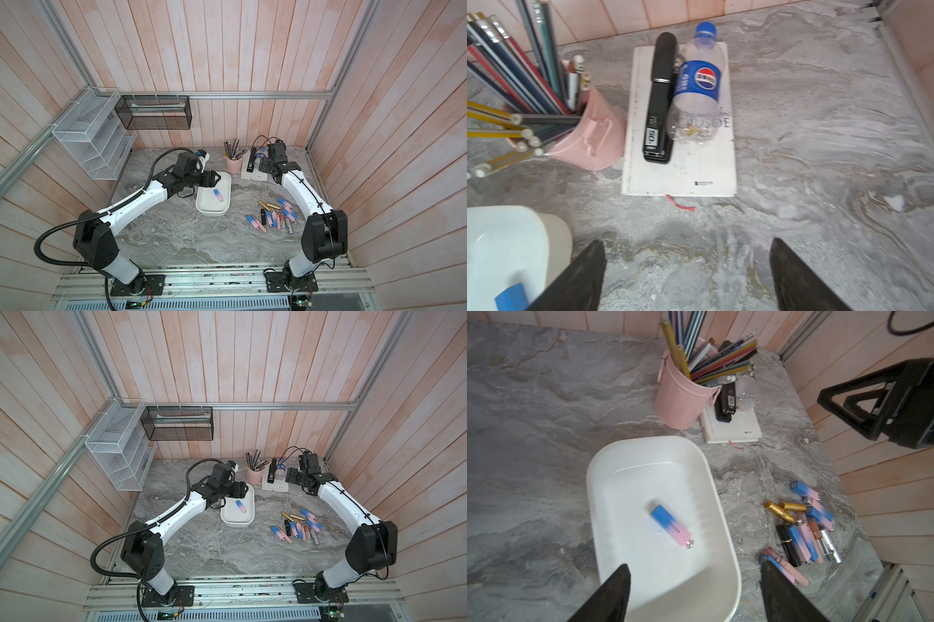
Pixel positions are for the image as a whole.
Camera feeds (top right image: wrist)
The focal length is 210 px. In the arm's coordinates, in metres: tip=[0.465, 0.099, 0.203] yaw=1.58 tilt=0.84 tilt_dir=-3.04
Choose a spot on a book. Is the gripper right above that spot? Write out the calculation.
Book: pixel (679, 170)
Where the gripper would land: (704, 231)
Error right in the picture: about -0.031 m
Error up in the picture: about 0.069 m
Picture right, in the arm's axes = (cos(yaw), sin(yaw)) = (cos(1.58), sin(1.58)) = (-0.009, 1.000)
Picture up, in the arm's axes = (-sin(yaw), cos(yaw)) = (-1.000, -0.009)
Move = error right * picture right + error up * picture up = -0.031 * (-0.009, 1.000) + 0.069 * (-1.000, -0.009) = (-0.069, -0.032) m
Goal = tip + move = (0.465, 0.099) + (-0.069, -0.032) = (0.396, 0.067) m
Length of the move = sqrt((-0.069)^2 + (-0.032)^2) = 0.076 m
Lined up (within 0.02 m)? 0.076 >= 0.02, so no
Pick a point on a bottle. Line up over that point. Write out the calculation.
Bottle: pixel (698, 86)
Where the gripper would land: (704, 231)
Error right in the picture: about -0.002 m
Error up in the picture: about 0.149 m
Picture right, in the arm's axes = (cos(yaw), sin(yaw)) = (cos(1.58), sin(1.58)) = (-0.009, 1.000)
Picture up, in the arm's axes = (-sin(yaw), cos(yaw)) = (-1.000, -0.009)
Move = error right * picture right + error up * picture up = -0.002 * (-0.009, 1.000) + 0.149 * (-1.000, -0.009) = (-0.149, -0.003) m
Goal = tip + move = (0.465, 0.099) + (-0.149, -0.003) = (0.316, 0.096) m
Length of the move = sqrt((-0.149)^2 + (-0.003)^2) = 0.149 m
Lined up before the move (within 0.02 m)? 0.149 >= 0.02, so no
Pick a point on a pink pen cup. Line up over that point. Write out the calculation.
Pink pen cup: pixel (594, 147)
Where the gripper would land: (704, 231)
Error right in the picture: about -0.121 m
Error up in the picture: about 0.083 m
Picture right, in the arm's axes = (cos(yaw), sin(yaw)) = (cos(1.58), sin(1.58)) = (-0.009, 1.000)
Picture up, in the arm's axes = (-sin(yaw), cos(yaw)) = (-1.000, -0.009)
Move = error right * picture right + error up * picture up = -0.121 * (-0.009, 1.000) + 0.083 * (-1.000, -0.009) = (-0.082, -0.122) m
Goal = tip + move = (0.465, 0.099) + (-0.082, -0.122) = (0.383, -0.023) m
Length of the move = sqrt((-0.082)^2 + (-0.122)^2) = 0.147 m
Lined up before the move (within 0.02 m)? 0.147 >= 0.02, so no
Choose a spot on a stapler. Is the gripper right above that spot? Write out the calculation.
Stapler: pixel (658, 99)
Where the gripper would land: (704, 231)
Error right in the picture: about -0.051 m
Error up in the picture: about 0.141 m
Picture right, in the arm's axes = (cos(yaw), sin(yaw)) = (cos(1.58), sin(1.58)) = (-0.009, 1.000)
Picture up, in the arm's axes = (-sin(yaw), cos(yaw)) = (-1.000, -0.009)
Move = error right * picture right + error up * picture up = -0.051 * (-0.009, 1.000) + 0.141 * (-1.000, -0.009) = (-0.141, -0.052) m
Goal = tip + move = (0.465, 0.099) + (-0.141, -0.052) = (0.324, 0.047) m
Length of the move = sqrt((-0.141)^2 + (-0.052)^2) = 0.150 m
Lined up (within 0.02 m)? 0.150 >= 0.02, so no
